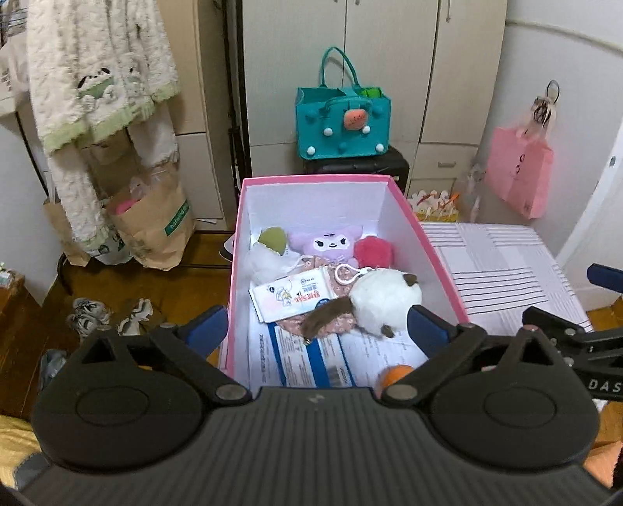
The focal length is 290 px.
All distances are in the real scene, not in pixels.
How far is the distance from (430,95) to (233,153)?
90.9cm

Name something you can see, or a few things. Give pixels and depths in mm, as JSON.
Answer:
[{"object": "tissue pack", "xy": [292, 296], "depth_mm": 307}, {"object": "red pompom", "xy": [374, 251], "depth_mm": 374}, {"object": "pink bag", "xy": [520, 171], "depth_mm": 845}, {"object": "teal felt bag", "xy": [343, 121], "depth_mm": 827}, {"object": "pink box", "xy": [415, 259], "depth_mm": 325}, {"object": "cardigan", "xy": [97, 78], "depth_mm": 498}]

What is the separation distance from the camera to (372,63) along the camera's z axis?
0.874 m

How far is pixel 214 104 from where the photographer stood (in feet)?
3.456

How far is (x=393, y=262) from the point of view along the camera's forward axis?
1.300 ft

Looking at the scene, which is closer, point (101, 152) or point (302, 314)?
point (302, 314)

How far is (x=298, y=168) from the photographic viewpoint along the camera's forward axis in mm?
1122

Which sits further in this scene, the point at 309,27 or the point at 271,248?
the point at 309,27

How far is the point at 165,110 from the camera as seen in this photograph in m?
0.924

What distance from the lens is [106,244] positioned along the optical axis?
0.932 metres

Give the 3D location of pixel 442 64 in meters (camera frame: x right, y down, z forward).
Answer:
(0.491, -0.677, 0.890)

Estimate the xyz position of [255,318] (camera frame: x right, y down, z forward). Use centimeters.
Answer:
(-7.1, 9.3, 33.5)

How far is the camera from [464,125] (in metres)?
1.085

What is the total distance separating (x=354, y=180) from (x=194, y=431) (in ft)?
1.220

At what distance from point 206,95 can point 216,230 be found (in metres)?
0.655

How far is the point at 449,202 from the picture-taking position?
48.28 inches

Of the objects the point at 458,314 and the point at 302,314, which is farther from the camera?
the point at 302,314

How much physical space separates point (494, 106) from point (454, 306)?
3.987 feet
